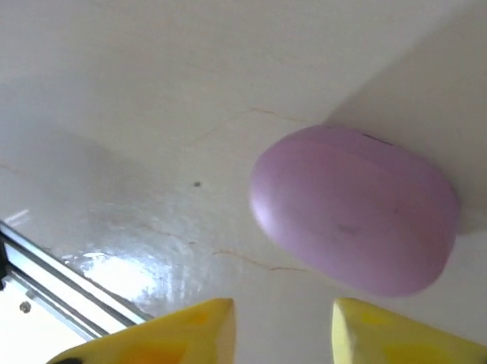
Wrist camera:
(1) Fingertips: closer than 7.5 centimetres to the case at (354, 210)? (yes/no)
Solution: Yes.
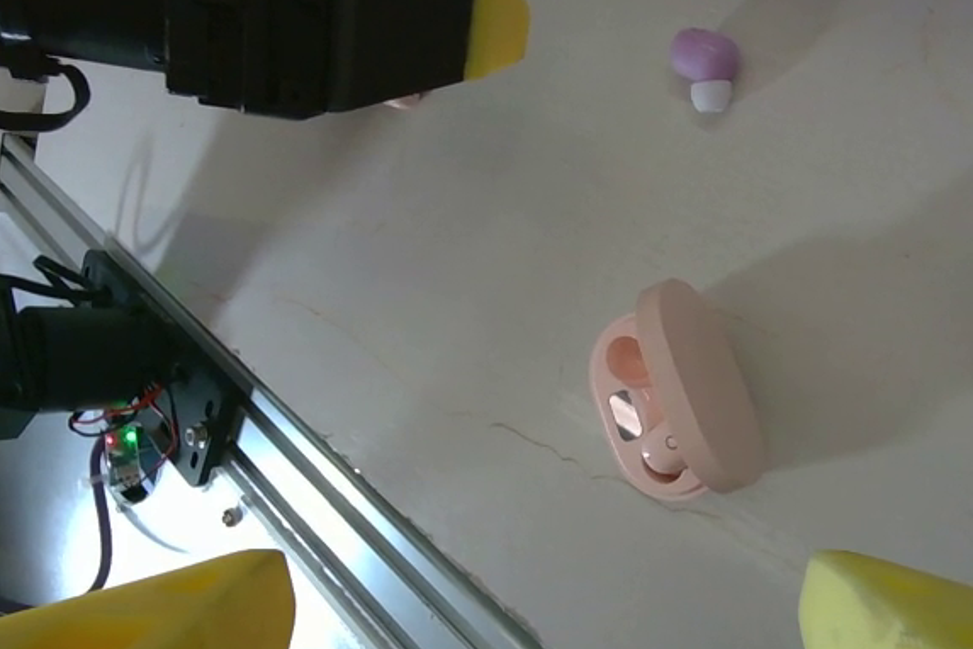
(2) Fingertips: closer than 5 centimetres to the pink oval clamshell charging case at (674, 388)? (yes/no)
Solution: No.
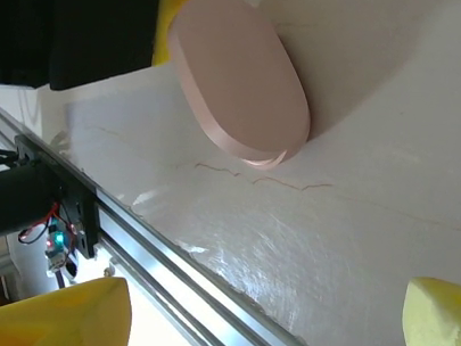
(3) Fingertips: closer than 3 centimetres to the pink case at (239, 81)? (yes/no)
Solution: No.
